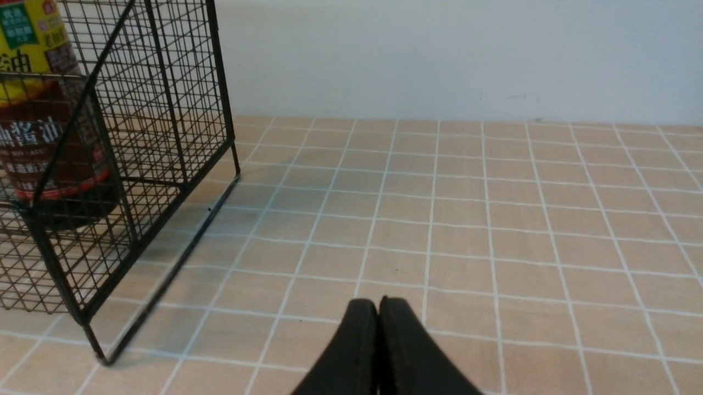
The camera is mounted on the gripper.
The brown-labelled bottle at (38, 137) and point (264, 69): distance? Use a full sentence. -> Going straight from the brown-labelled bottle at (38, 137) to point (264, 69) covers 34 cm.
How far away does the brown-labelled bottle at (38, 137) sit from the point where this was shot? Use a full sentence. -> The depth of the brown-labelled bottle at (38, 137) is 29 cm.
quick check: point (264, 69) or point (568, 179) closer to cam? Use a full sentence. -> Between point (264, 69) and point (568, 179), the lens is nearest to point (568, 179).
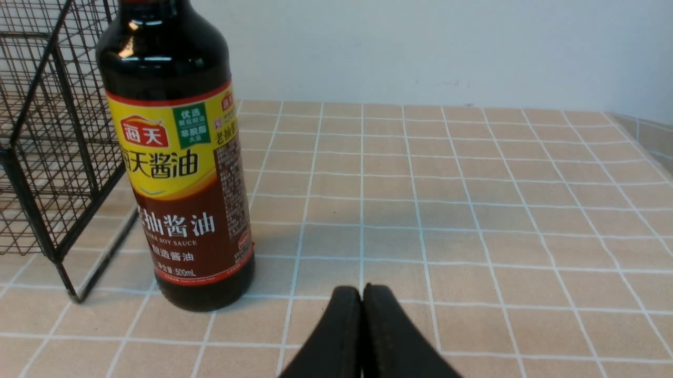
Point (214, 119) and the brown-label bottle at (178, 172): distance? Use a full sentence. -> Going straight from point (214, 119) to the brown-label bottle at (178, 172) covers 4 cm.
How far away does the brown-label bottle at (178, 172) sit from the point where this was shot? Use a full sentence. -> The depth of the brown-label bottle at (178, 172) is 26 cm.
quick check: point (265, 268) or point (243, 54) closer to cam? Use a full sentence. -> Between point (265, 268) and point (243, 54), the lens is nearest to point (265, 268).
